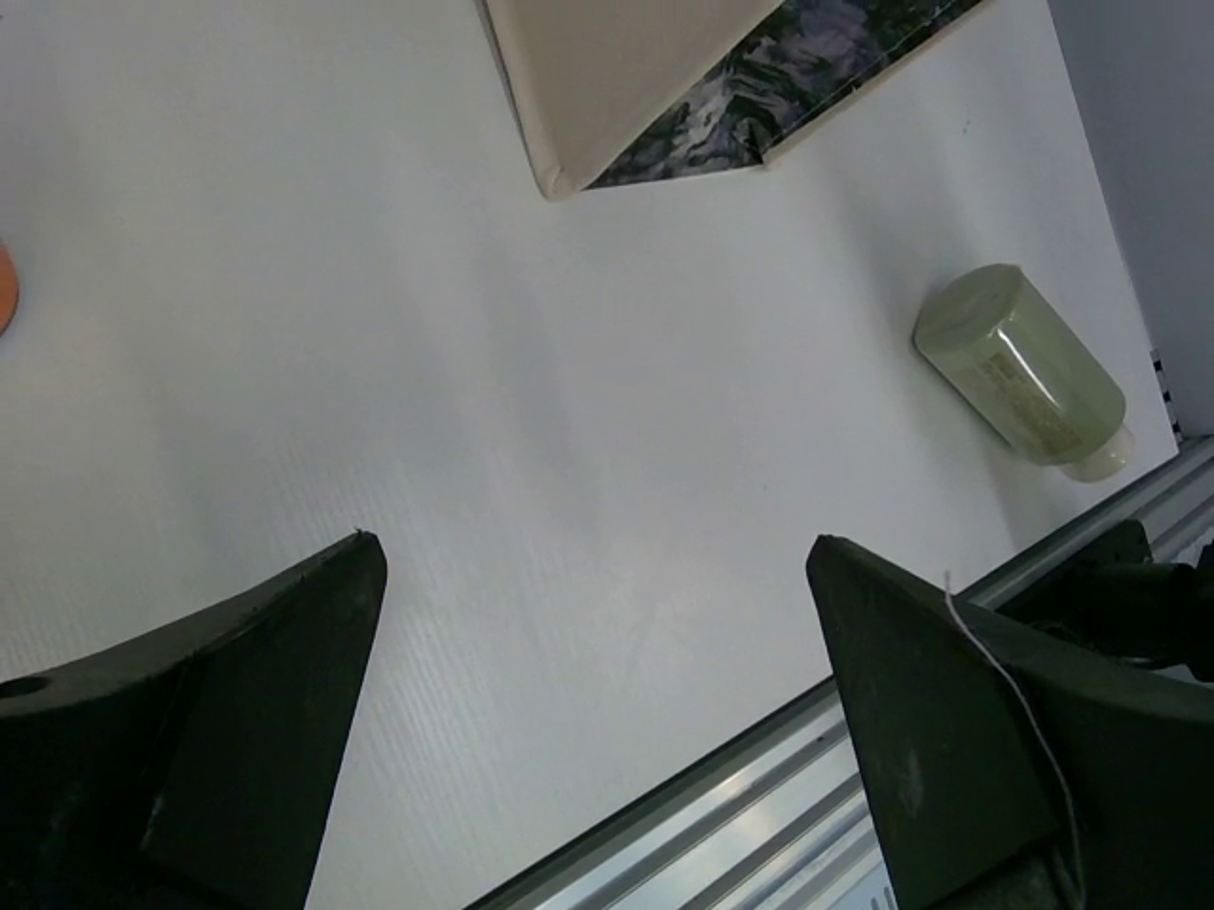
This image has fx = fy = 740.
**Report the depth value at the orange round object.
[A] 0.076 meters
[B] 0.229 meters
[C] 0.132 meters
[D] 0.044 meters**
[B]

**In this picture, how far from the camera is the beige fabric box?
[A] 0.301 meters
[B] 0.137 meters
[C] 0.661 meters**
[A]

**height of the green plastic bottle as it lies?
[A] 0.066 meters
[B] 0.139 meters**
[A]

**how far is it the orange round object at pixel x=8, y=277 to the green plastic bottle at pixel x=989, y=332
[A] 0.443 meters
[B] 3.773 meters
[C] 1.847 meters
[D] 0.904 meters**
[A]

